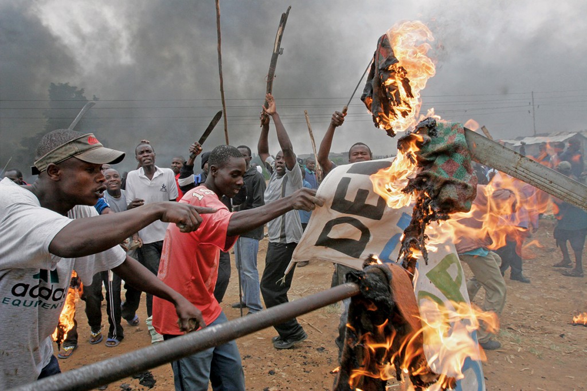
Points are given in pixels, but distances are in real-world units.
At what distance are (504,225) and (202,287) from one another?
19.4 feet

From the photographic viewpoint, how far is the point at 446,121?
6.74 feet

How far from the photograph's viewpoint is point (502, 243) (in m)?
6.39

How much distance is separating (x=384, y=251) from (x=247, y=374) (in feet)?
7.35

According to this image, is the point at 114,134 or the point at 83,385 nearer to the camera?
the point at 83,385

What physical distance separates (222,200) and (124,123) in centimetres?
2530

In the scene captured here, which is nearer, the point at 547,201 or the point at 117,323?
the point at 117,323

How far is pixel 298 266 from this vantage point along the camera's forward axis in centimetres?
867

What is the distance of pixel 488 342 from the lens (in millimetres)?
4734

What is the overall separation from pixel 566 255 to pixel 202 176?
885 cm

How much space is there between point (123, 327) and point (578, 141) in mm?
13938

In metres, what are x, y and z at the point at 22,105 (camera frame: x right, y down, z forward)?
(-17.89, -5.97, 23.45)

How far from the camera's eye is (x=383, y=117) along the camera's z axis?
2.31 metres

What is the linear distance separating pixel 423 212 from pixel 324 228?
1679 millimetres

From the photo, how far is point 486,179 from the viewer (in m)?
8.20

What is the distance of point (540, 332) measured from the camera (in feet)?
17.2

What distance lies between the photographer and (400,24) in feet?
8.44

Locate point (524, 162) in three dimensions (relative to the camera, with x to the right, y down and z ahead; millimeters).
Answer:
(1571, -222, 2422)

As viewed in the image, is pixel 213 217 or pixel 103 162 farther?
pixel 213 217

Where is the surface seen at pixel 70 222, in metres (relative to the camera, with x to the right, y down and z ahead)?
(-1.02, 0.13, 1.63)

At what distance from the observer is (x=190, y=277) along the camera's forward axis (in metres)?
2.59

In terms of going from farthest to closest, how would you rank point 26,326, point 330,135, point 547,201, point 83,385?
point 547,201 > point 330,135 > point 26,326 > point 83,385

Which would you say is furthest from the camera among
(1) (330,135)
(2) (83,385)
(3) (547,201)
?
(3) (547,201)
